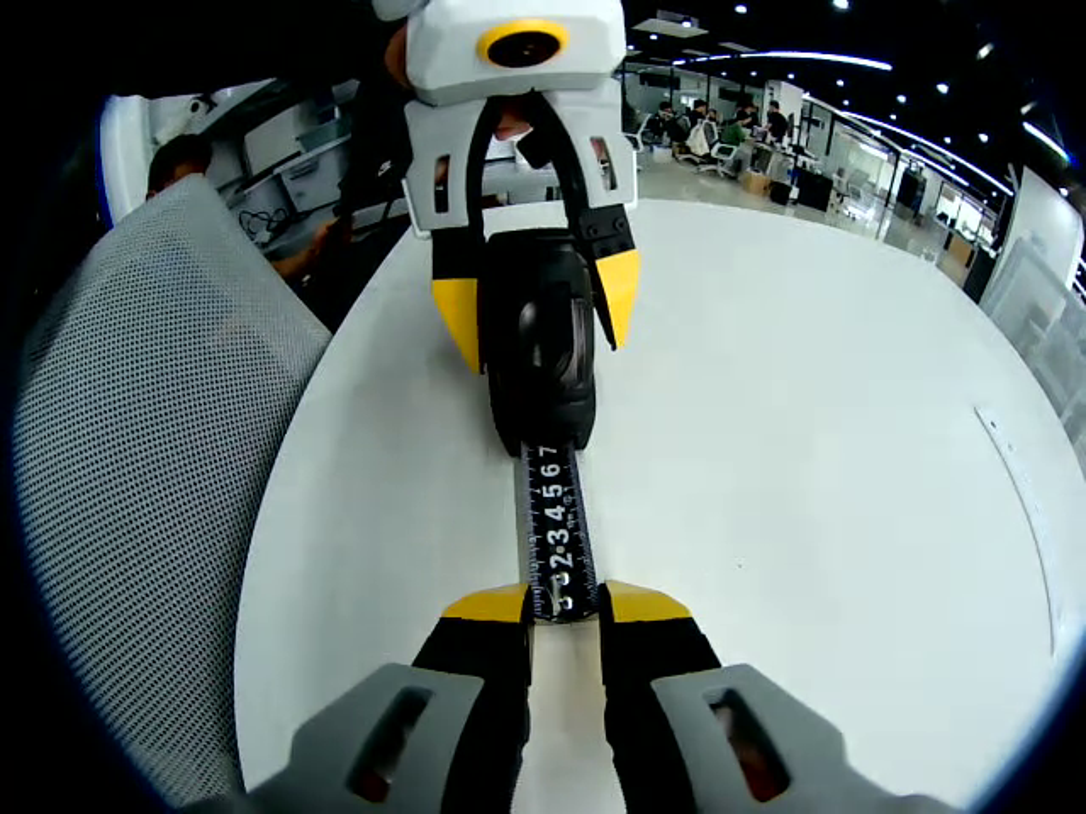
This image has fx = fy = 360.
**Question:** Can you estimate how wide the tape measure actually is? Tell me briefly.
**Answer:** About 2 cm.

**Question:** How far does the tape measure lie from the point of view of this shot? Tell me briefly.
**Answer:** 12 cm from the camera.

